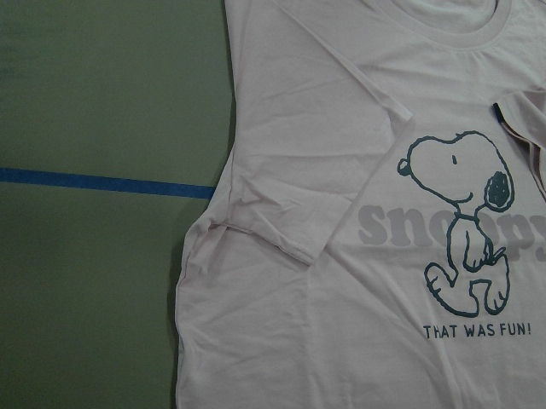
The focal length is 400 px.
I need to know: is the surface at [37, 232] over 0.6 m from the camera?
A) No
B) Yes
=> A
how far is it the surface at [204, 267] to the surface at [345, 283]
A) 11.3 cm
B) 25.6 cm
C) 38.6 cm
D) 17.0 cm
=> A
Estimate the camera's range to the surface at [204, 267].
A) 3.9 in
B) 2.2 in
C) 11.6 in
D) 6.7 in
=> C
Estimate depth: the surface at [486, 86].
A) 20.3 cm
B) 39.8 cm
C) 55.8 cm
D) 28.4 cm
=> B
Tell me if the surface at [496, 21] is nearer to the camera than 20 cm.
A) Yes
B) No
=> B
